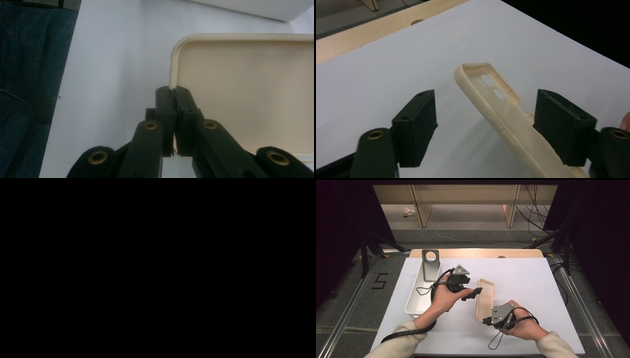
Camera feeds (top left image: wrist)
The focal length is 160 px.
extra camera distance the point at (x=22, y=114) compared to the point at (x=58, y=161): 2.4 in
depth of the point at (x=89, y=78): 7.1 in
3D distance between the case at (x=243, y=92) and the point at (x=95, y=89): 5.6 in
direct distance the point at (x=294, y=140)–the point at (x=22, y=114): 11.3 in
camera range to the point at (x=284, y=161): 2.1 in
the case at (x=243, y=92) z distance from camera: 4.5 in
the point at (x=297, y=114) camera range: 4.6 in
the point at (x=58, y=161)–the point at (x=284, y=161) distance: 6.4 in
